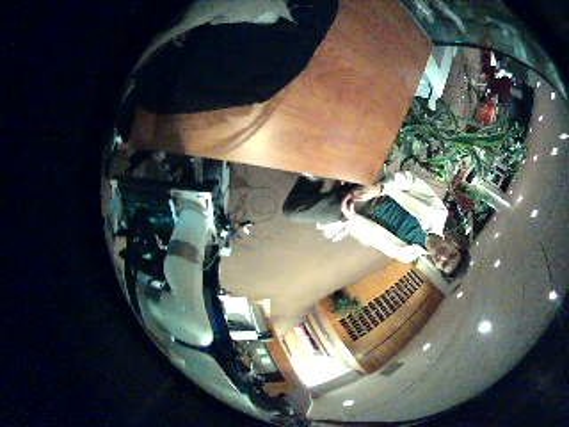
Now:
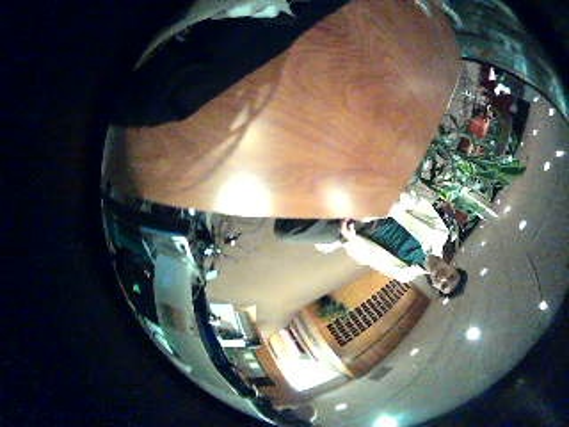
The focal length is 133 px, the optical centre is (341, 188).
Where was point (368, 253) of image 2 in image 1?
[369, 232]
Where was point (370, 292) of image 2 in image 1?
[384, 287]
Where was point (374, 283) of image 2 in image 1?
[387, 277]
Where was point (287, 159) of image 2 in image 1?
[281, 128]
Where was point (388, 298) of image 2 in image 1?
[402, 292]
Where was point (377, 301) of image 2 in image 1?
[391, 296]
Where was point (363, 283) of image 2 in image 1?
[377, 277]
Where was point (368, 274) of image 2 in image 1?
[382, 268]
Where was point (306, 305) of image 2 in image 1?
[320, 299]
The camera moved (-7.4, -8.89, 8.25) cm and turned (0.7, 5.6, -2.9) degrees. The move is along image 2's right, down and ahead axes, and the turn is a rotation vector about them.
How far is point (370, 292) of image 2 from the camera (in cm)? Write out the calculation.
Same point in image 1: (384, 287)
Lens distortion: too large to triangulate
Depth ≈ 359.7 cm
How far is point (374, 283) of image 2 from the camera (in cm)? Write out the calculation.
Same point in image 1: (387, 277)
Lens distortion: too large to triangulate
Depth ≈ 382.4 cm
